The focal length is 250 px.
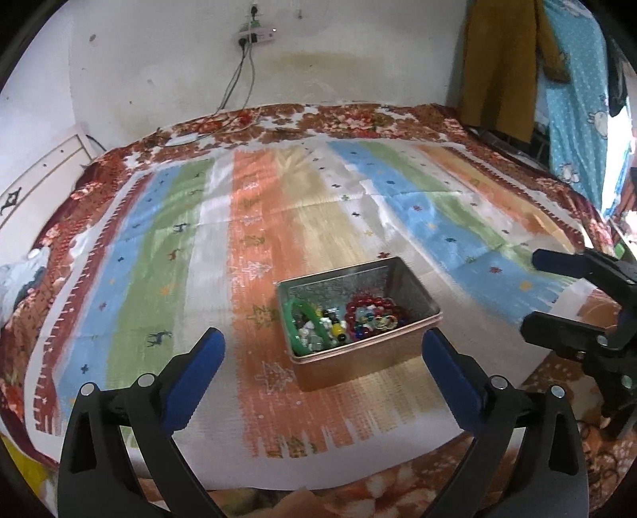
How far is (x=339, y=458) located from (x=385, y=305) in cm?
18.2

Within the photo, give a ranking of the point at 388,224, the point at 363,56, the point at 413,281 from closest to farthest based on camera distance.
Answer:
the point at 413,281
the point at 388,224
the point at 363,56

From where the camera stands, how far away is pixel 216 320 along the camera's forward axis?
273mm

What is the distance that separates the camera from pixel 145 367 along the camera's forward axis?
213 mm

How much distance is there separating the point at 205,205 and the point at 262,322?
32.7 centimetres

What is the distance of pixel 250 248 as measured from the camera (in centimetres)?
37.6

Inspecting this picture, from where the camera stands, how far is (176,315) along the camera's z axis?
272 mm

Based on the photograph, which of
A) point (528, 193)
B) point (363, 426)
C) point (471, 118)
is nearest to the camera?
point (363, 426)

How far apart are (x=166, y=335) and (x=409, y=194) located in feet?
1.739

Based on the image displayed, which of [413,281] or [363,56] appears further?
[363,56]

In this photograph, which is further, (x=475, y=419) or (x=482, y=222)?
(x=482, y=222)

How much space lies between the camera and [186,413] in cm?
6.4

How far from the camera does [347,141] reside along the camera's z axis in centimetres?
79.4

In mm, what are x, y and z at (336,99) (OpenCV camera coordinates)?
(65, -806, 1014)

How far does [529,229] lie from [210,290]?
27.03 inches

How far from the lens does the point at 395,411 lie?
19.4cm

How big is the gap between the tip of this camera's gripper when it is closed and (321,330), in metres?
0.138

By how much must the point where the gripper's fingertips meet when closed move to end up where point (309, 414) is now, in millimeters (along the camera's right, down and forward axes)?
(-12, 106, 67)

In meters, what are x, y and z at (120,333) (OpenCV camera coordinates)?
(-0.277, 0.096, 0.240)

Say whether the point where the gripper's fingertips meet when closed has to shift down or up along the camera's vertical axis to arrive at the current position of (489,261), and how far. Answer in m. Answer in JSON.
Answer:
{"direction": "up", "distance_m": 0.037}

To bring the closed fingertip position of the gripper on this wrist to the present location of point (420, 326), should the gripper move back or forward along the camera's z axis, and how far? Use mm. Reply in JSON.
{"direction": "forward", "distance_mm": 67}

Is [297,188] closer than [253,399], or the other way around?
[253,399]

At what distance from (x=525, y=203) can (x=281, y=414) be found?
32.25 inches

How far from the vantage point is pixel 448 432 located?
167 mm

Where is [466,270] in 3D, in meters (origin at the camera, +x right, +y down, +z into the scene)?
(0.224, 0.011, 0.336)

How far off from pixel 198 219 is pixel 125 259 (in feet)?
0.558

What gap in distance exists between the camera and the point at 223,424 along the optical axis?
0.588ft
